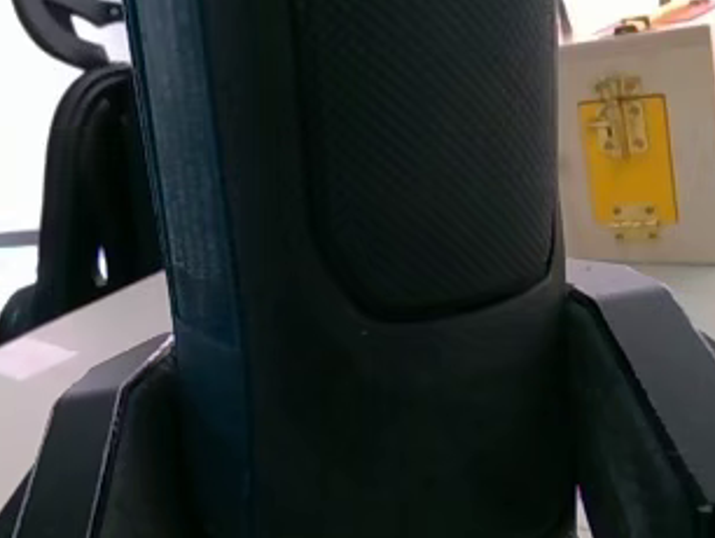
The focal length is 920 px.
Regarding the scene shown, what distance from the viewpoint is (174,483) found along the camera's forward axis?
82mm

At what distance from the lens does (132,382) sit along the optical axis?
7.9 cm

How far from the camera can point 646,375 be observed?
70 millimetres

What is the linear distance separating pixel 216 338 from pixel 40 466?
17mm

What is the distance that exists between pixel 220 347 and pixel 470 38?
3.1cm

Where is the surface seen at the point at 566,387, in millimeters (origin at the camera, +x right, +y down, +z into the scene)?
(18, 11, 83)

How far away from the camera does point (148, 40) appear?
0.07 meters

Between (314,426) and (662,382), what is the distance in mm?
27

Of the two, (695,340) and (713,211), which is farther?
(713,211)

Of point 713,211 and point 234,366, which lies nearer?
point 234,366

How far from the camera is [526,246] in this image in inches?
2.97

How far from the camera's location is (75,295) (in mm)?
937

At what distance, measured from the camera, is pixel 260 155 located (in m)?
0.07

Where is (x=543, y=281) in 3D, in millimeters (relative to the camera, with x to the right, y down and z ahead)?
(15, 1, 78)

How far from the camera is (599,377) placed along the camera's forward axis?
0.249ft

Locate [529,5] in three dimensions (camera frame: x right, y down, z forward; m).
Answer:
(0.013, -0.020, 0.071)

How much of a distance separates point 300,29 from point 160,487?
1.57 inches

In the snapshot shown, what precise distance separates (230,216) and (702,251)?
1.720 feet

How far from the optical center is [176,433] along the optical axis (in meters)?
0.08

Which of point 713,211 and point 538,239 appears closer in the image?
point 538,239

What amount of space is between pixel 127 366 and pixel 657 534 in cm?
4.8
